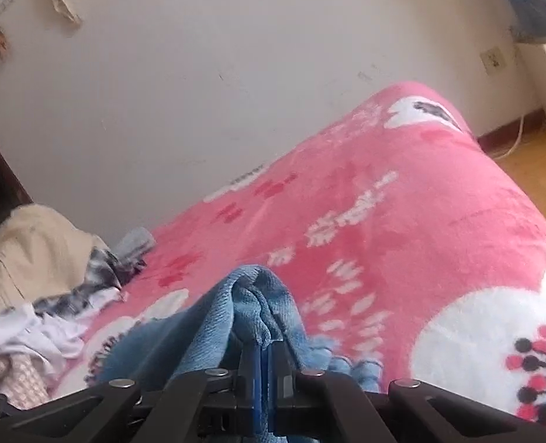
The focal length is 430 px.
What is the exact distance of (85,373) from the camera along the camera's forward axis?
507 millimetres

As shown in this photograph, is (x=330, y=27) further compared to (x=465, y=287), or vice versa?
(x=330, y=27)

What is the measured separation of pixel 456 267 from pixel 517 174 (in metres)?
1.212

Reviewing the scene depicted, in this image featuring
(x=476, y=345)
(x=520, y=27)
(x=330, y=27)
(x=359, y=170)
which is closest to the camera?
(x=476, y=345)

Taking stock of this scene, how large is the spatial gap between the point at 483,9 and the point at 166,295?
1.443 m

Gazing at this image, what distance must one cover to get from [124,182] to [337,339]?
68.39 inches

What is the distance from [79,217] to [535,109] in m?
2.068

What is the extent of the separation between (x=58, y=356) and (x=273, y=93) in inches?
50.90

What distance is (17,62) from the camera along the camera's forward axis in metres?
1.671

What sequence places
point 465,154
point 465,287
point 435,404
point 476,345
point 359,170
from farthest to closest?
1. point 359,170
2. point 465,154
3. point 465,287
4. point 476,345
5. point 435,404

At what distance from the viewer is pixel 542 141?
1336mm

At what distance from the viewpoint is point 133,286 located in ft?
2.335

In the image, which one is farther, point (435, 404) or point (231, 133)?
point (231, 133)

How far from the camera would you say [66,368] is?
541 millimetres

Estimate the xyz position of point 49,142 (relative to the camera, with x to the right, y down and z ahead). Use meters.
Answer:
(-1.040, -0.383, 1.832)

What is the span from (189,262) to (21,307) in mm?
266

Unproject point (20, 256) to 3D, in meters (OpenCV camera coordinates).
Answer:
(-0.429, 0.054, 0.650)

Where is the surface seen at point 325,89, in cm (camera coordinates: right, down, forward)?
(19.4, -48.9, 155.5)

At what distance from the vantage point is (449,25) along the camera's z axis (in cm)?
135.9

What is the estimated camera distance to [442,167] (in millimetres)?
427

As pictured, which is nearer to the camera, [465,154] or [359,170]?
[465,154]

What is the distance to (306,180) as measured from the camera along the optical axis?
2.197ft

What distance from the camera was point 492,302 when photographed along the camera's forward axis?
0.765 ft
